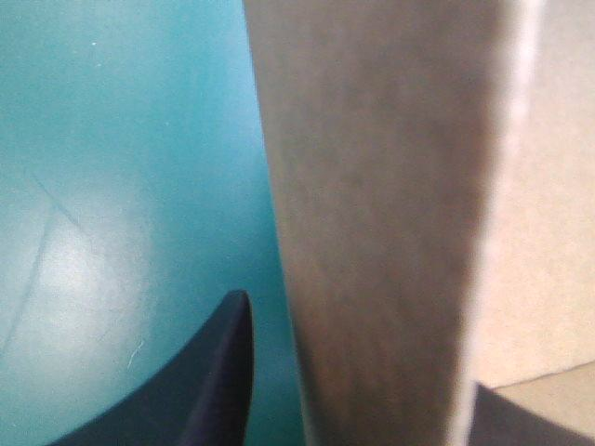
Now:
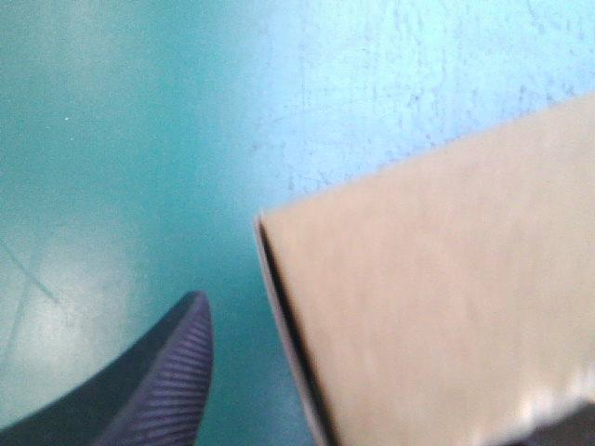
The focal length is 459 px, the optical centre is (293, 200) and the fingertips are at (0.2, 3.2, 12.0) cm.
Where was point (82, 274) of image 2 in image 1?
[105, 203]
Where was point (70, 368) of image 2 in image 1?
[94, 294]
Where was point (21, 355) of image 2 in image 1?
[47, 278]
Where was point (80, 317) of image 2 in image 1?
[104, 245]
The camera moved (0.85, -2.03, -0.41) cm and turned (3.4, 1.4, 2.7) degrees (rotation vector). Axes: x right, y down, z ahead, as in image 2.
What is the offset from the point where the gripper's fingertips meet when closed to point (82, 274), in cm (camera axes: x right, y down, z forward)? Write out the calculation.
Same point in image 1: (105, 203)
Lens distortion: small
Corrected for the turn = (105, 203) rotated by (-3.4, -1.4, -2.7) degrees = (92, 240)
Disparity in y = 240 - 274 = -34 px
Pixels from centre = 240 - 200 = 40 px
Depth = (focal length · move down - pixels from centre · move ahead) / disparity = (459 · (-2.03) - 40 · (-0.41)) / (-34) = (-931.77 - (-16.4)) / (-34) = -915.37 / (-34) = 26.9 cm
Right of the camera = (x - centre x) · depth / focal length = (82 - 293) · 26.9 / 459 = -12.4 cm
Down from the camera = (y - centre y) · depth / focal length = (274 - 200) · 26.9 / 459 = 4.3 cm
Offset = (right, down, depth) - fingertips = (-12.4, 4.3, 26.9) - (0.2, 3.2, 12.0) = (-12.6, 1.1, 14.9) cm
Would closing now pinch that exact spot? no
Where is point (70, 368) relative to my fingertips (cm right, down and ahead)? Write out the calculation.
Same point in image 1: (94, 294)
Lens distortion: small
Corrected for the turn = (94, 294) rotated by (-3.4, -1.4, -2.7) degrees = (83, 334)
Disparity in y = 334 - 368 = -34 px
Pixels from centre = 334 - 200 = 134 px
Depth = (focal length · move down - pixels from centre · move ahead) / disparity = (459 · (-2.03) - 134 · (-0.41)) / (-34) = (-931.77 - (-54.94)) / (-34) = -876.83 / (-34) = 25.8 cm
Right of the camera = (x - centre x) · depth / focal length = (70 - 293) · 25.8 / 459 = -12.5 cm
Down from the camera = (y - centre y) · depth / focal length = (368 - 200) · 25.8 / 459 = 9.4 cm
Offset = (right, down, depth) - fingertips = (-12.5, 9.4, 25.8) - (0.2, 3.2, 12.0) = (-12.7, 6.2, 13.8) cm
Would closing now pinch that exact spot? no
